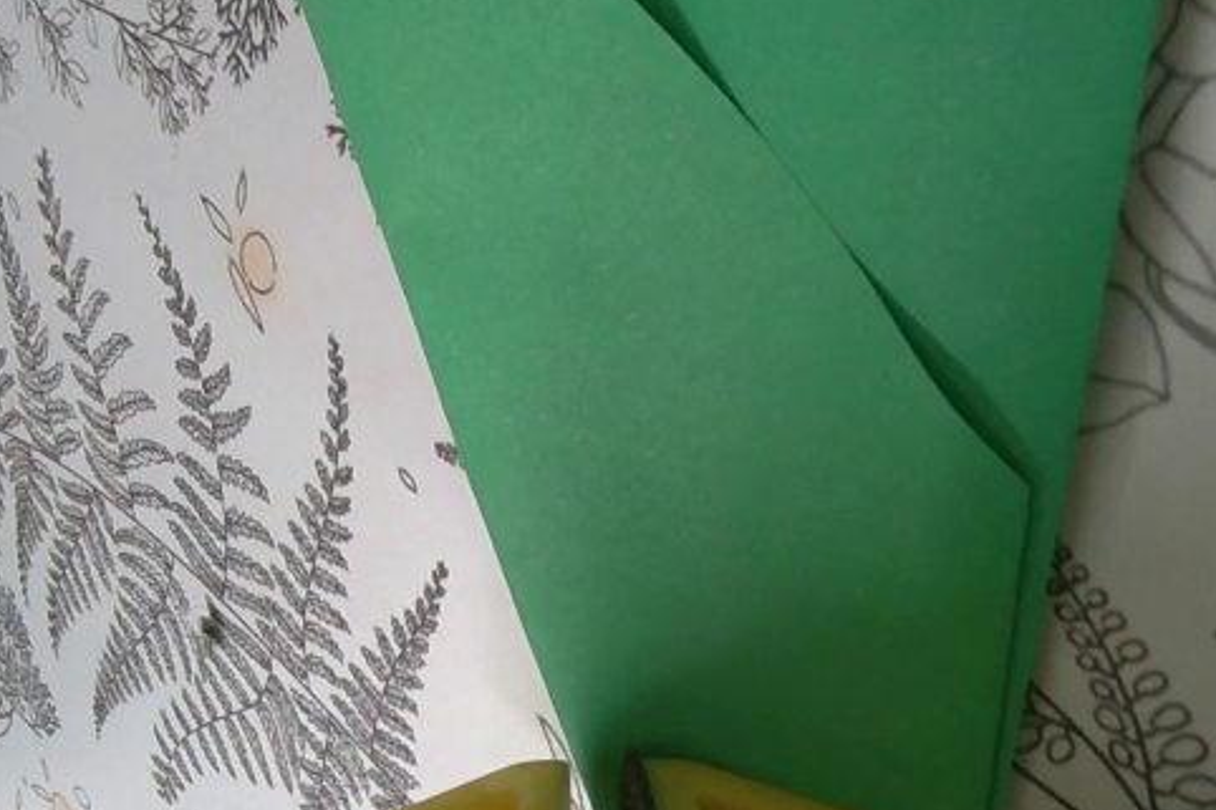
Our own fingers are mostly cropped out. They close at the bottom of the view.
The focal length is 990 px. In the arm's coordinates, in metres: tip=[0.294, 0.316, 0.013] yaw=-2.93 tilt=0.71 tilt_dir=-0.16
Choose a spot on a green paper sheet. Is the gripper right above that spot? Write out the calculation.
Green paper sheet: at (737, 117)
Spot straight below the gripper: (610, 801)
Gap right in the picture ≈ 0.015 m
Gap up in the picture ≈ 0.061 m
Picture right, in the arm's axes = (cos(yaw), sin(yaw)) = (cos(-2.93), sin(-2.93)) = (-0.978, -0.210)
Picture up, in the arm's axes = (-sin(yaw), cos(yaw)) = (0.210, -0.978)
Move = gap right * picture right + gap up * picture up = 0.015 * (-0.978, -0.210) + 0.061 * (0.210, -0.978) = (-0.002, -0.063) m
Goal = tip + move = (0.294, 0.316) + (-0.002, -0.063) = (0.292, 0.253) m
Length of the move = sqrt((-0.002)^2 + (-0.063)^2) = 0.063 m
Lined up (within 0.02 m)? 0.063 >= 0.02, so no
